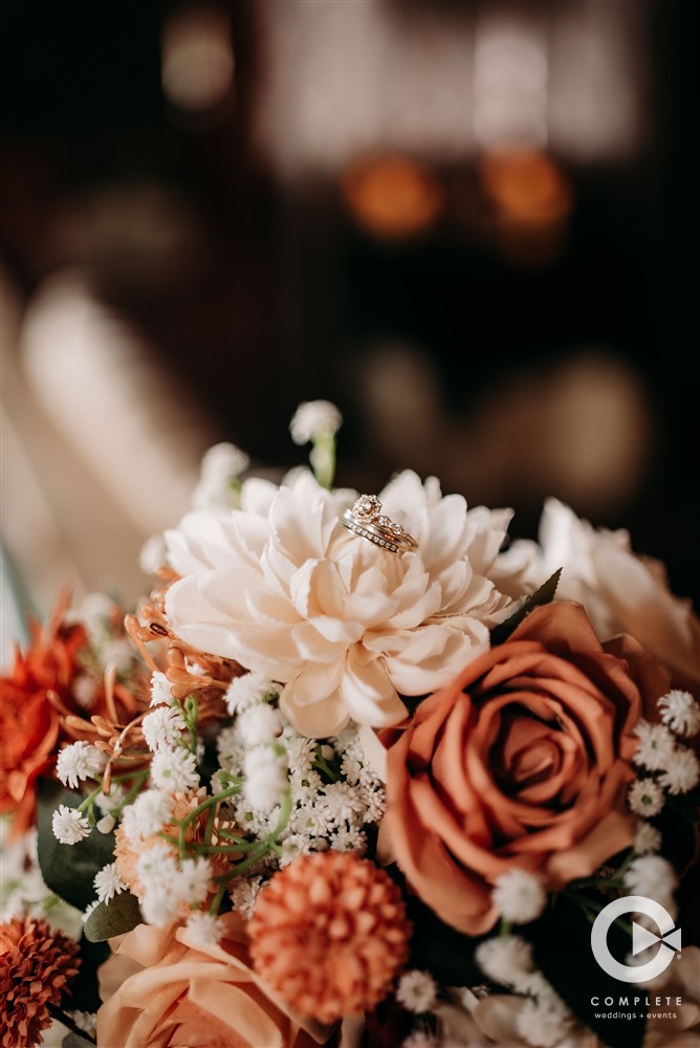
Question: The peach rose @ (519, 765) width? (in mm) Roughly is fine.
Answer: Something like 80 millimeters.

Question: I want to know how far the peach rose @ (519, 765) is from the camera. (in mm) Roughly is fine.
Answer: Its depth is about 262 millimeters.

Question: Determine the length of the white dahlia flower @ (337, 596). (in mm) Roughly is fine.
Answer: Estimated 90 millimeters.

